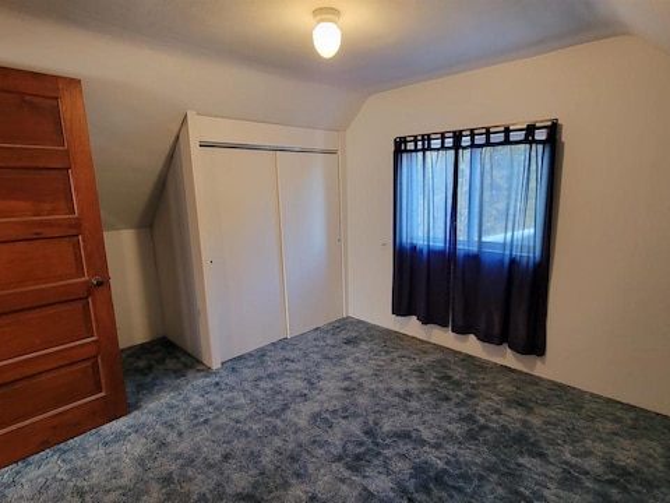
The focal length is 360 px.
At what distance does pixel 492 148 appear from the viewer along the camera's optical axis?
2.59 metres

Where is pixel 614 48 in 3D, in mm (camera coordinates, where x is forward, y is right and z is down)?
(2087, 1643, -1191)

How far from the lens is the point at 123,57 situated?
2092 millimetres

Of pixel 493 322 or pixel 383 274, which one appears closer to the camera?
pixel 493 322

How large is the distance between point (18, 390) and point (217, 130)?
6.60ft

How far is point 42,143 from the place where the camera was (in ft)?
6.48

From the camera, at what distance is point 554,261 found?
8.19 ft

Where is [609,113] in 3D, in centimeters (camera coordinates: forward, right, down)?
(216, 167, -83)

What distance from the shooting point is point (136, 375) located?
9.63ft

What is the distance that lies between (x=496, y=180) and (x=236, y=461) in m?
2.43

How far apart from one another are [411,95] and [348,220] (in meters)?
1.34

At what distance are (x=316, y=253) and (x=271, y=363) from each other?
1.15 m

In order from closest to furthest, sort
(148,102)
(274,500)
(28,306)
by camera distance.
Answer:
(274,500), (28,306), (148,102)

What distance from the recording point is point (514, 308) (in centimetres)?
265

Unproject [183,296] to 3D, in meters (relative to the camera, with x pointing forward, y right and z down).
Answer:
(3.23, -1.32, 0.40)

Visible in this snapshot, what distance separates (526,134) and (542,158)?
190 mm

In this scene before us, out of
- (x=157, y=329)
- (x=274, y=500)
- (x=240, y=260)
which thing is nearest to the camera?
(x=274, y=500)

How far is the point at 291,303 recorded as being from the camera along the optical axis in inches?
139

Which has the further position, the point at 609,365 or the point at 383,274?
the point at 383,274

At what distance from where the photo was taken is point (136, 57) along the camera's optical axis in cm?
212

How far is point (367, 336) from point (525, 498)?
198 cm

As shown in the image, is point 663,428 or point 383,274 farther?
point 383,274

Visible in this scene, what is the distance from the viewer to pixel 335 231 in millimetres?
3787
